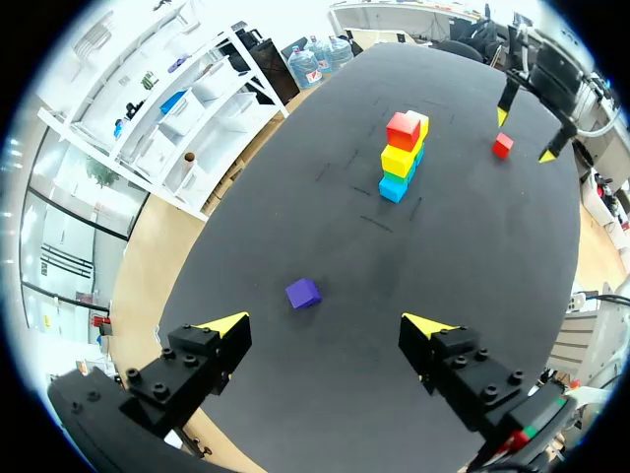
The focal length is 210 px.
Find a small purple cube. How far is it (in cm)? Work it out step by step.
Location: (302, 293)
Edge pixels: (296, 281), (309, 306)
Span in the image = √((309 - 296)² + (306 - 281)²) = 28 px
Physical span ≈ 3.5 cm
Distance from the camera = focal length · physical span / span in the image = 210 · 3.5 / 28 = 26.2 cm
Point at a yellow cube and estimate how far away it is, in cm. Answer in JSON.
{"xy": [397, 162], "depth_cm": 20.6}
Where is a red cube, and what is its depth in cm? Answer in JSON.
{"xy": [404, 127], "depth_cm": 18.0}
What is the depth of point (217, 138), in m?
1.55
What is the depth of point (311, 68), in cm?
145.6
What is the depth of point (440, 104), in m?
0.31
